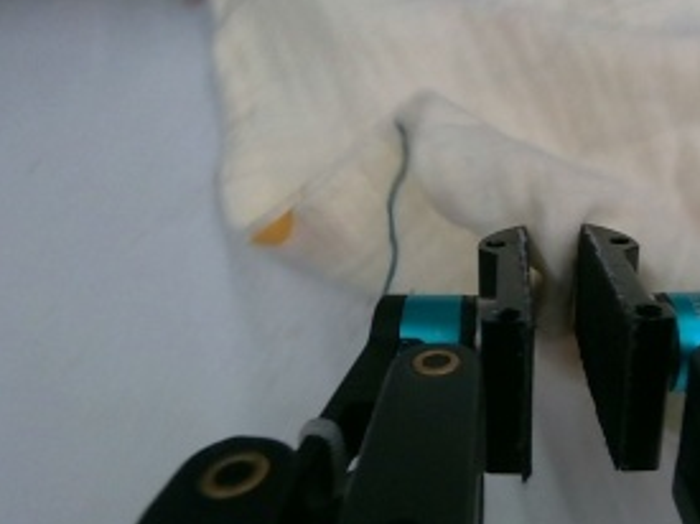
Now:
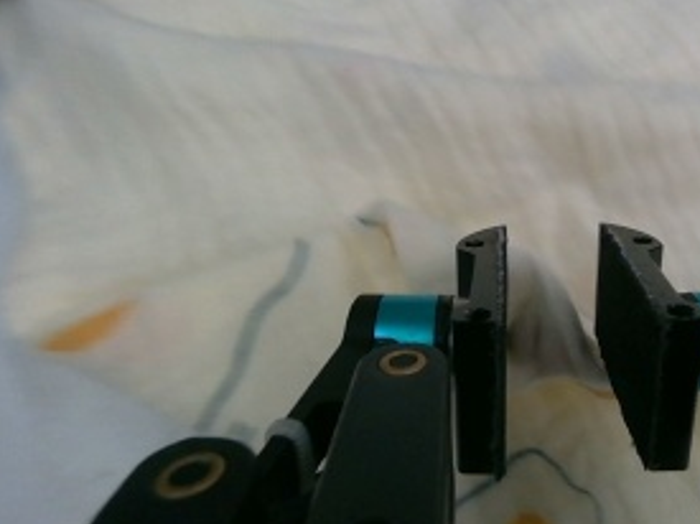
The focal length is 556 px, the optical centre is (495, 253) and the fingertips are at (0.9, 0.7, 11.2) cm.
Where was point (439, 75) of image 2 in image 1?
[585, 25]
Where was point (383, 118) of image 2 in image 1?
[534, 59]
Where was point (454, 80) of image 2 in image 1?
[599, 30]
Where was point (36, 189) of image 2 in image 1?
[241, 105]
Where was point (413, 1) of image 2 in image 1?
out of view
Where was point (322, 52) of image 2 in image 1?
[481, 5]
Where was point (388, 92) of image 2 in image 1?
[541, 38]
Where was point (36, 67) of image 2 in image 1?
[246, 9]
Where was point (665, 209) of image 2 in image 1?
out of view
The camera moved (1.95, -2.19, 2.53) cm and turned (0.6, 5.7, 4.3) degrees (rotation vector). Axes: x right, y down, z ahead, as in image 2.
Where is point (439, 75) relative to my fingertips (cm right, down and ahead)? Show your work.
Same point in image 1: (585, 25)
Lens distortion: small
Corrected for the turn = (585, 25) rotated by (-0.6, -5.7, -4.3) degrees = (512, 30)
Parallax in x = 512 - 439 = 73 px
Pixels from centre = 512 - 495 = 17 px
Depth = (focal length · move right - pixels from centre · move ahead) / parallax = (556 · 1.95 - 17 · 2.53) / 73 = (1084.2 - 43.01) / 73 = 1041.19 / 73 = 14.3 cm
Right of the camera = (x - centre x) · depth / focal length = (439 - 495) · 14.3 / 556 = -1.4 cm
Down from the camera = (y - centre y) · depth / focal length = (75 - 253) · 14.3 / 556 = -4.6 cm
From the fingertips = (right, down, depth) - fingertips = (-1.4, -4.6, 14.3) - (0.9, 0.7, 11.2) = (-2.3, -5.3, 3.1) cm
Between the fingers? no
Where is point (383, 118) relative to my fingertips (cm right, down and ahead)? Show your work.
Same point in image 1: (534, 59)
Lens distortion: small
Corrected for the turn = (534, 59) rotated by (-0.6, -5.7, -4.3) degrees = (464, 65)
Parallax in x = 464 - 383 = 81 px
Pixels from centre = 464 - 495 = -31 px
Depth = (focal length · move right - pixels from centre · move ahead) / parallax = (556 · 1.95 - (-31) · 2.53) / 81 = (1084.2 - (-78.43)) / 81 = 1162.63 / 81 = 14.4 cm
Right of the camera = (x - centre x) · depth / focal length = (383 - 495) · 14.4 / 556 = -2.9 cm
Down from the camera = (y - centre y) · depth / focal length = (118 - 253) · 14.4 / 556 = -3.5 cm
From the fingertips = (right, down, depth) - fingertips = (-2.9, -3.5, 14.4) - (0.9, 0.7, 11.2) = (-3.8, -4.2, 3.2) cm
Between the fingers? no
